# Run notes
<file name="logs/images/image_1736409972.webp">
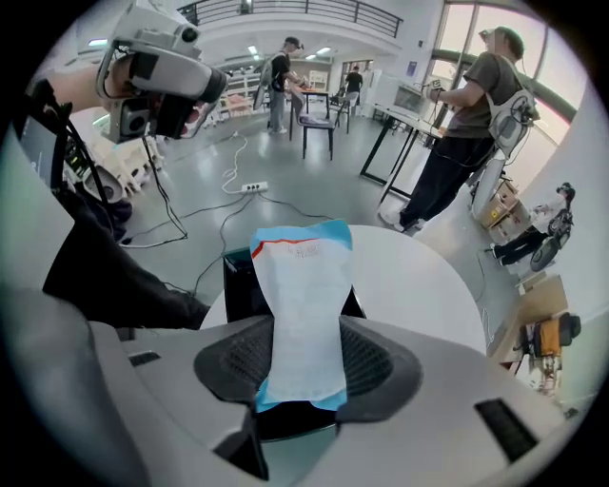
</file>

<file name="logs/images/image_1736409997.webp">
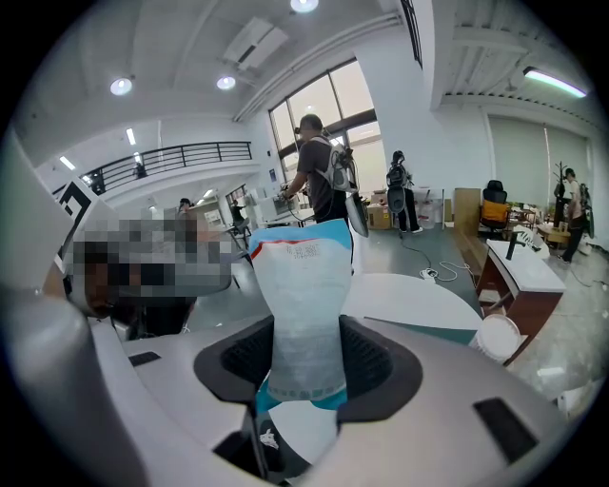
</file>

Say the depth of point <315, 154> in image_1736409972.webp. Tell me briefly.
Estimated at 1.79 meters.
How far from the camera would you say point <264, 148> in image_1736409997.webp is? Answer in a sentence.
I'd estimate 4.94 meters.
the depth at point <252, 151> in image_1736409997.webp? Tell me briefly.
Close to 5.34 meters.
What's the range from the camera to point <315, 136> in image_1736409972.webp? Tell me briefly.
Around 2.18 meters.
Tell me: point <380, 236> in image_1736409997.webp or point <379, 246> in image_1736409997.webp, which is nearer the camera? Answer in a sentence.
Point <379, 246> in image_1736409997.webp is in front.
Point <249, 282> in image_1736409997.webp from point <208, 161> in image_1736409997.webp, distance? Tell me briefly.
Somewhere around 4.93 meters.
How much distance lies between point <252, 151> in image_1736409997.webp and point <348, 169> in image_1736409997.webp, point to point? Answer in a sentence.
I'd say 6.07 meters.
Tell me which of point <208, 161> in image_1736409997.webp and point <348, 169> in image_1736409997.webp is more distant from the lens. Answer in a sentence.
Point <208, 161> in image_1736409997.webp lies farther out.
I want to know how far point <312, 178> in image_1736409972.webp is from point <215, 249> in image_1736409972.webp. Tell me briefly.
Somewhere around 1.18 meters.
